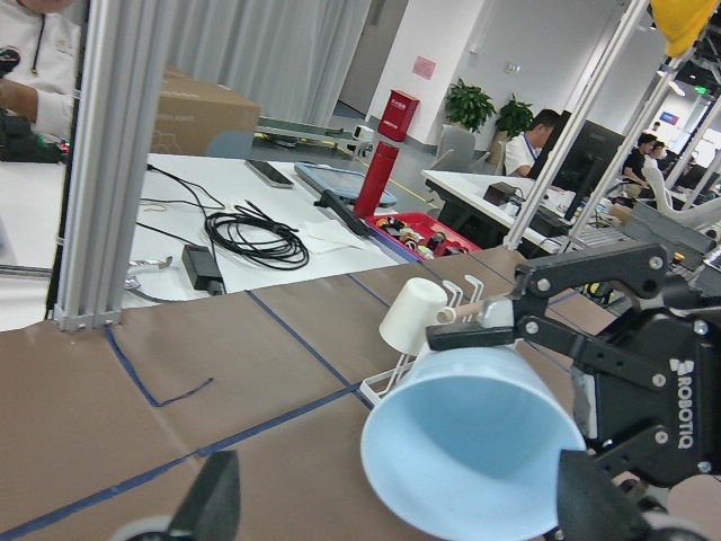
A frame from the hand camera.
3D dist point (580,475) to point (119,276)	57.2 cm
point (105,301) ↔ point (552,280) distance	51.0 cm
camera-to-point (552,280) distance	29.1 cm
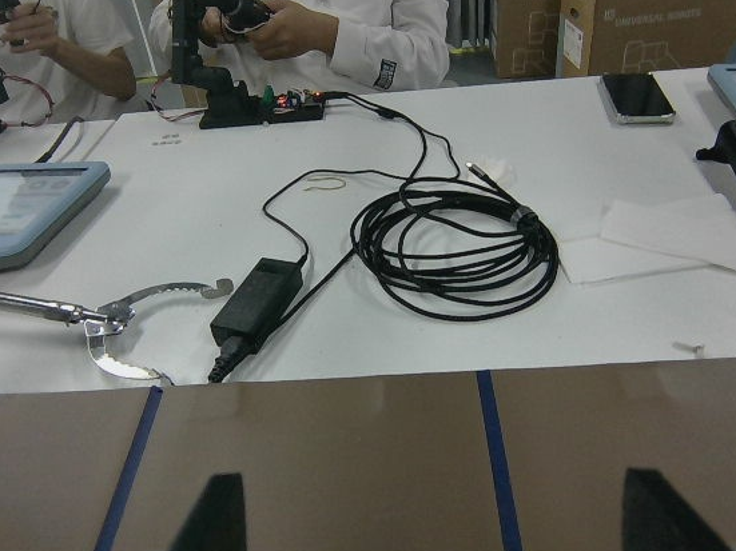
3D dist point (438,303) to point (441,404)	20.0 cm
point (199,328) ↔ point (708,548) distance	56.2 cm
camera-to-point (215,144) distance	94.0 cm
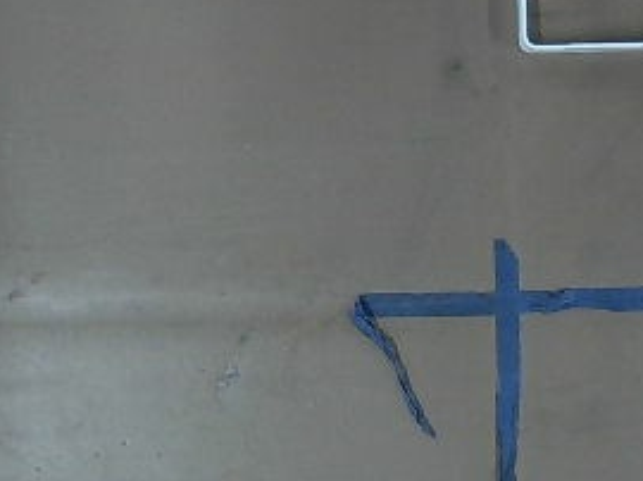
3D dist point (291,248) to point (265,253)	1.1 cm
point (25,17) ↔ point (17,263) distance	10.3 cm
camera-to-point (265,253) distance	46.5 cm
